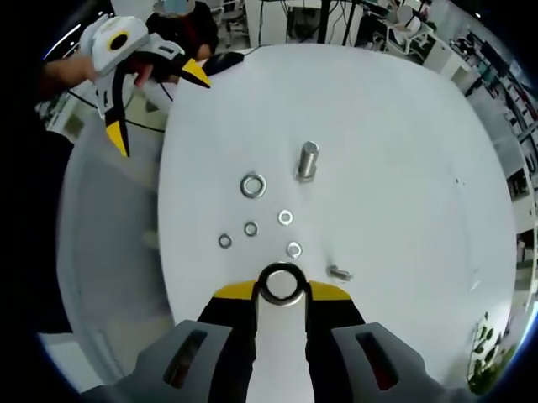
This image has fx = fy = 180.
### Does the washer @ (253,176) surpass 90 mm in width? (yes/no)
no

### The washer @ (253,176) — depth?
Roughly 247 mm.

